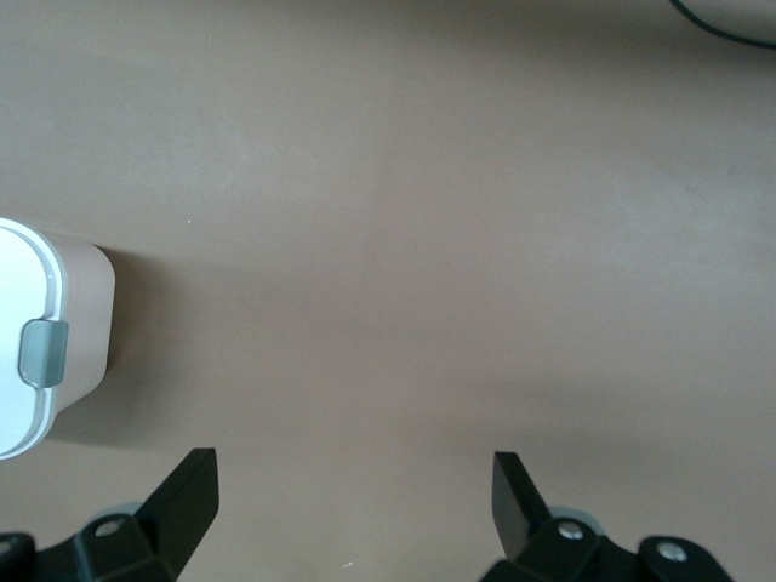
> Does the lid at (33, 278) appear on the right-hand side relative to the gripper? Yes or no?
No
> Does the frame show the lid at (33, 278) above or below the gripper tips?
Above
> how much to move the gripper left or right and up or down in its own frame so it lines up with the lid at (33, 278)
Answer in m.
left by 0.321, then up by 0.042
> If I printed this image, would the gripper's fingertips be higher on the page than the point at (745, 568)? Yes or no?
Yes
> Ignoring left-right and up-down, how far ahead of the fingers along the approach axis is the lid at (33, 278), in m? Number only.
0.281
